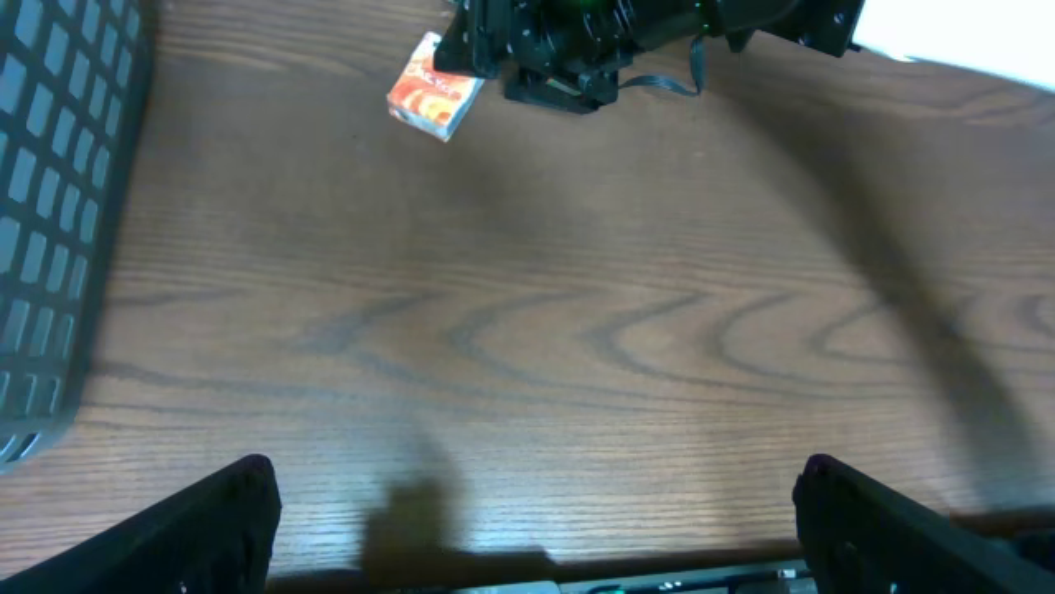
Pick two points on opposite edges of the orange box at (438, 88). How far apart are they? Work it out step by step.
Real size ≈ 5.6 cm
Edge pixels: (405, 69), (469, 107)
Apparent size = √((469 − 405)² + (107 − 69)²) = 74 px
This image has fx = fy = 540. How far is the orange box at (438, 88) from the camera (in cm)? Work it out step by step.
Distance = focal length × real size ÷ apparent size = 540 × 5.6 ÷ 74 = 40.9 cm
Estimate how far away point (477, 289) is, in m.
0.418
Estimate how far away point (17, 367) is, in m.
0.286
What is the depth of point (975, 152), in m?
0.542
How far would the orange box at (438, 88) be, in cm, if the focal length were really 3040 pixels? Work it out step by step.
Distance = focal length × real size ÷ apparent size = 3040 × 5.6 ÷ 74 = 230.1 cm
